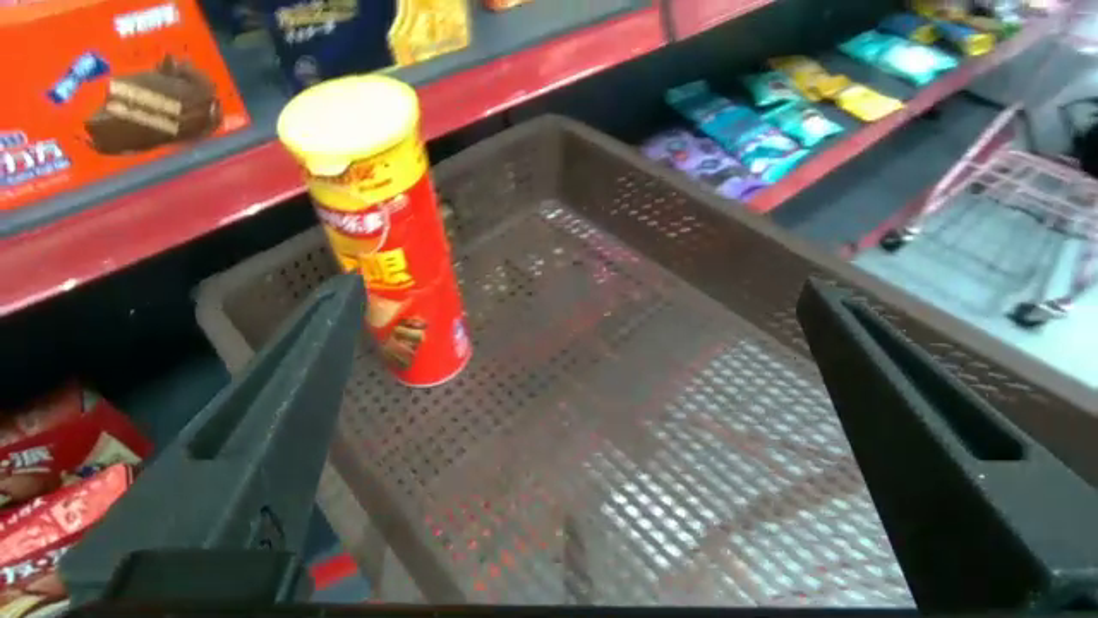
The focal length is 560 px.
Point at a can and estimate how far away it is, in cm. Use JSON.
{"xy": [378, 224], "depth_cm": 32.1}
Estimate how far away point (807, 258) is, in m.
0.417
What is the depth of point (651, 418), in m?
0.426
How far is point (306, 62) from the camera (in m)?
0.428
